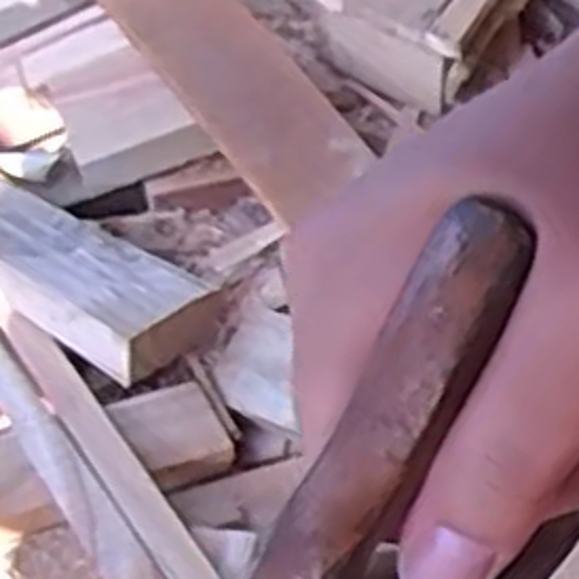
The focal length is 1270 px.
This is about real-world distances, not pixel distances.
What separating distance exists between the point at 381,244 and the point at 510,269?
0.027 metres

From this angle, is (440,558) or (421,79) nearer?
(440,558)

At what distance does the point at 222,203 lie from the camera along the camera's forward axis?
4.249ft

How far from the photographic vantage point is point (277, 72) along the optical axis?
140.7cm

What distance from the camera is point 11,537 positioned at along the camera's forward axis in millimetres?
1008

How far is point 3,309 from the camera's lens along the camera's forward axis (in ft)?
3.982

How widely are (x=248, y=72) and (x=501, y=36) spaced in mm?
275

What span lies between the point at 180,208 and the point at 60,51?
0.319 metres

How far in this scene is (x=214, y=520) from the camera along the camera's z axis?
101.3cm

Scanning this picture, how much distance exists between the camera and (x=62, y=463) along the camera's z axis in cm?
102.8

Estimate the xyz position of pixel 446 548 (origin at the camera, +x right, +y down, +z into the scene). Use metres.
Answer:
(0.029, 0.048, 0.232)

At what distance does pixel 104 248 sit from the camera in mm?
1199

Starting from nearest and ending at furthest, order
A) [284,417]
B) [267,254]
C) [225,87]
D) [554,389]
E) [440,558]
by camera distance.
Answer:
[554,389] < [440,558] < [284,417] < [267,254] < [225,87]

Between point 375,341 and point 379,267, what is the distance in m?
0.014

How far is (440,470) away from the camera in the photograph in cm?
22.8

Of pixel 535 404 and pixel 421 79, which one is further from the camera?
pixel 421 79

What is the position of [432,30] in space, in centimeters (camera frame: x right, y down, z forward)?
(14.0, -25.3, 124.2)

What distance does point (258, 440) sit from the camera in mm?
1092

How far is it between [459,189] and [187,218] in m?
1.065

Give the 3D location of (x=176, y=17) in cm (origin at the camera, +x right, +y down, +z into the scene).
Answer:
(-12.0, -29.2, 139.3)

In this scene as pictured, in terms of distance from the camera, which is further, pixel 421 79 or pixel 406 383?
pixel 421 79

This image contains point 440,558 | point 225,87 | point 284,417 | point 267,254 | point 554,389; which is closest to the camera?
point 554,389

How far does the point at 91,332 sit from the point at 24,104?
0.443 metres
